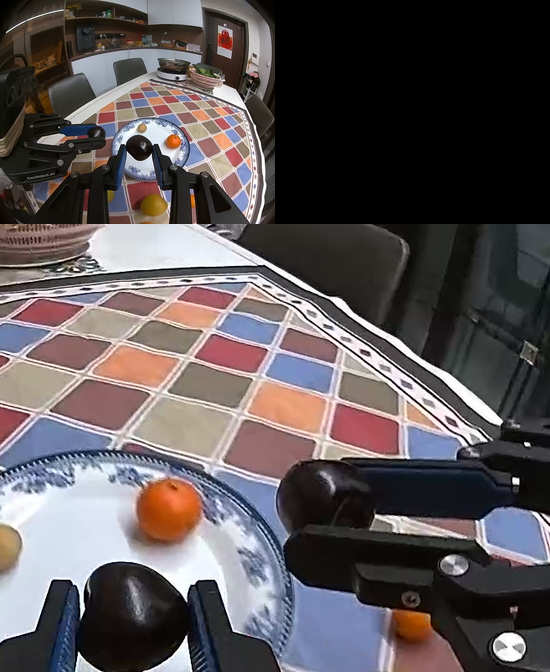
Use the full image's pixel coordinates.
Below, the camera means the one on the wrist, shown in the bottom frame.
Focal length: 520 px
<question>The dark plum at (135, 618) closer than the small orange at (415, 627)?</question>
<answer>yes</answer>
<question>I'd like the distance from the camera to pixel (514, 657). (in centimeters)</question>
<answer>around 8.8 centimeters</answer>
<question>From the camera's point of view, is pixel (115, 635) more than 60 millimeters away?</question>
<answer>yes</answer>
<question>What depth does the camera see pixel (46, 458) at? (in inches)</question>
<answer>around 13.0 inches</answer>
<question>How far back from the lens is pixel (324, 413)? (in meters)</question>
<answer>around 0.484 meters</answer>
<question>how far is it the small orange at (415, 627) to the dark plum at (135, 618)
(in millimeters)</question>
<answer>around 222 millimeters</answer>
